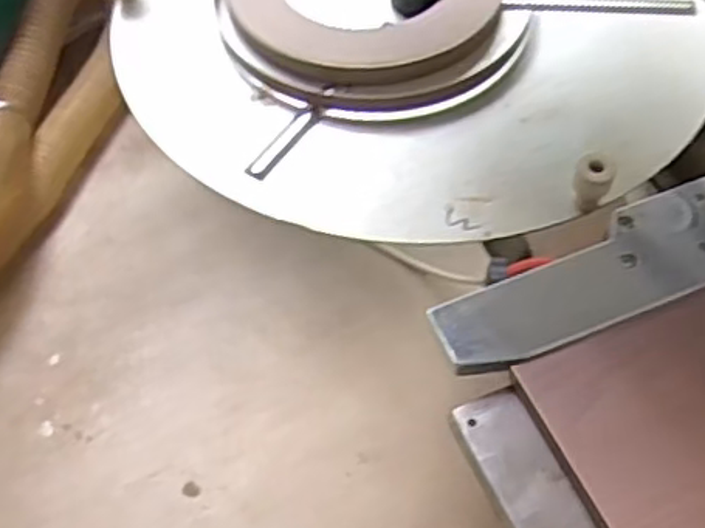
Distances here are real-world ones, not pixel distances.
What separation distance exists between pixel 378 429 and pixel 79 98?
1.095 metres

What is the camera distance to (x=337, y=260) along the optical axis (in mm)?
1888

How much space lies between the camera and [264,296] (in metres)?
1.855

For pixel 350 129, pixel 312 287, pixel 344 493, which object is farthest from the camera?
pixel 312 287

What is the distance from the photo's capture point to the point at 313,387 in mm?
1716

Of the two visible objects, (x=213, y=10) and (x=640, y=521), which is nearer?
(x=640, y=521)

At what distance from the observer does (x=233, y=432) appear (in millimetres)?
1658

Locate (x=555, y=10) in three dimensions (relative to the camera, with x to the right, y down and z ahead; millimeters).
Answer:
(220, -273, 947)

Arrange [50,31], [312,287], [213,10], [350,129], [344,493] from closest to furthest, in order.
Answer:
[350,129], [213,10], [344,493], [312,287], [50,31]

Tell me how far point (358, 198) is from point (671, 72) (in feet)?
1.203

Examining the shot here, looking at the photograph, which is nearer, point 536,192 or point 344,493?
point 536,192

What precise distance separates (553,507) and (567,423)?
0.200 ft

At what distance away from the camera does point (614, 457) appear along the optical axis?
60.5cm

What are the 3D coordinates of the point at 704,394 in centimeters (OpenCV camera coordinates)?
(26.2, 9.7, 62.7)

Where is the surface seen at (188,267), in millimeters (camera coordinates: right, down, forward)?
(-354, 9, 1895)

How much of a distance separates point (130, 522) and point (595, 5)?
3.857 feet

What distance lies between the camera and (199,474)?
160.6 cm

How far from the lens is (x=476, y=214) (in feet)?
2.678

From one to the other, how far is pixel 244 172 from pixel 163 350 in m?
1.013

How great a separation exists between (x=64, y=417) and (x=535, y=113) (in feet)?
3.846

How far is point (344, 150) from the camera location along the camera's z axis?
878 millimetres

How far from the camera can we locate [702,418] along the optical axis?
0.620 metres
